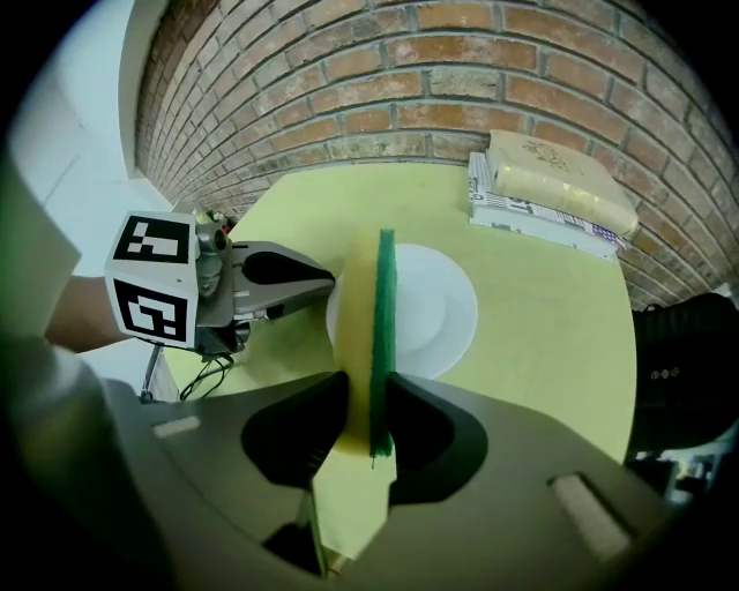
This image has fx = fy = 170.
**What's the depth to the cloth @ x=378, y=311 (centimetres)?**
The cloth @ x=378, y=311 sits about 10.9 cm away.

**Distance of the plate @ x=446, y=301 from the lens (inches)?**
6.6 in.

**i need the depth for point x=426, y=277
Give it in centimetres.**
Around 18.6 cm.

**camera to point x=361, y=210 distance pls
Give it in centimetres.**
I'd estimate 27.5 cm.

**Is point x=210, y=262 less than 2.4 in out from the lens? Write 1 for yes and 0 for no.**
0

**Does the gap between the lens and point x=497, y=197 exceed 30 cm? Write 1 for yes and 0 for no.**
0

